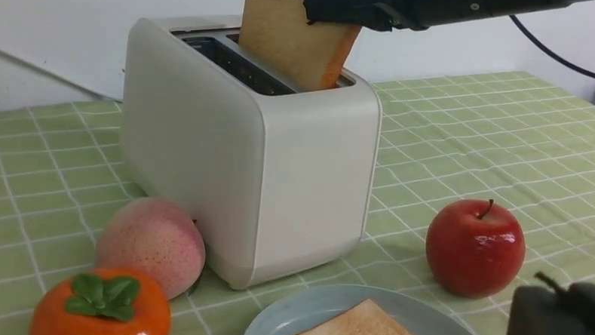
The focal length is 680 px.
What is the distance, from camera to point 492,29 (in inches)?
44.37

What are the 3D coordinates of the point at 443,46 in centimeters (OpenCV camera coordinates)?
(23.4, -19.4, 109.0)

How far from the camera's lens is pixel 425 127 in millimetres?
928

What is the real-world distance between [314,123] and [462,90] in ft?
2.199

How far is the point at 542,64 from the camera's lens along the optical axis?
1236 mm

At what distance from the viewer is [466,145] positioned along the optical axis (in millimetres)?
899

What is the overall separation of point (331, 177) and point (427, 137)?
0.415 meters

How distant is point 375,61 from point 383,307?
572 millimetres

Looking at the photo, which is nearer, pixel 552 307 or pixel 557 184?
pixel 552 307

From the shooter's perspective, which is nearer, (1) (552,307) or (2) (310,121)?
(1) (552,307)

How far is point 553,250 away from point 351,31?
0.354 m

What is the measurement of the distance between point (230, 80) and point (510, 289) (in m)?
0.313

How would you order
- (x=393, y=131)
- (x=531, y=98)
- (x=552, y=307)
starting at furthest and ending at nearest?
(x=531, y=98) → (x=393, y=131) → (x=552, y=307)

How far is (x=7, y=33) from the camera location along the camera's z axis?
71.7cm

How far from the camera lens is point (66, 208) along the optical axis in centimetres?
59.2

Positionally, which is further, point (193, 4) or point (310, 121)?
point (193, 4)

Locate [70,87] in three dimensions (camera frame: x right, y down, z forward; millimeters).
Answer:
(-260, -92, 779)

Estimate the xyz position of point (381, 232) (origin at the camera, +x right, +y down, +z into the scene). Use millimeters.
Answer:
(81, 63, 663)

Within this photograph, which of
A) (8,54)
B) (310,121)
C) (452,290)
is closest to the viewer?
(310,121)

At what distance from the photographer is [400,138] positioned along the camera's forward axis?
2.889ft

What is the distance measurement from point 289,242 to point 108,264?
13.3 centimetres

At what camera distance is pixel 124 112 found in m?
0.613

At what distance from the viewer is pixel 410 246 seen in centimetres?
64.2
